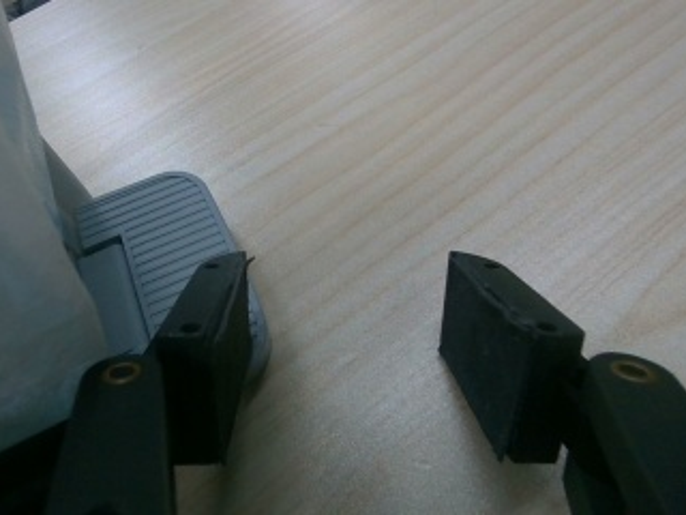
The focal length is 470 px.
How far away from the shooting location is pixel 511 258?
0.417ft

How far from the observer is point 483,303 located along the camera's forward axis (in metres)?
0.082

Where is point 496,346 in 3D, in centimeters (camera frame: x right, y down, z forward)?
(2.5, 1.5, 7.9)

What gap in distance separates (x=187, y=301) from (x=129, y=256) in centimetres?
6.6

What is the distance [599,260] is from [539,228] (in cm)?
1.7

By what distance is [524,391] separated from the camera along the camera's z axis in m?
0.073

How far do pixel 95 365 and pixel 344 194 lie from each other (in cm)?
9.8

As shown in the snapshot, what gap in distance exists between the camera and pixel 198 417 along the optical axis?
7.0cm

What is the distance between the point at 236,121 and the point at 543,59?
11.3 cm

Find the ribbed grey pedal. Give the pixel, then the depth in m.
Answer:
(153,243), 0.133 m

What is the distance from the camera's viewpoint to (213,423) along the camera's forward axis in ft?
0.232

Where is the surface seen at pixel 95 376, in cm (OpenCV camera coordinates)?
(-3.4, 1.7, 6.2)

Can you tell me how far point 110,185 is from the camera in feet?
0.553

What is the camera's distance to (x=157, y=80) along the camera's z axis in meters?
0.202

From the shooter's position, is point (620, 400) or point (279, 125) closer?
point (620, 400)

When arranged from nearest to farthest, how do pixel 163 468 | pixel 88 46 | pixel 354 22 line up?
pixel 163 468, pixel 354 22, pixel 88 46

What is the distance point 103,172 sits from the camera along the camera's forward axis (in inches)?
6.81

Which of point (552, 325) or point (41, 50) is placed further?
point (41, 50)
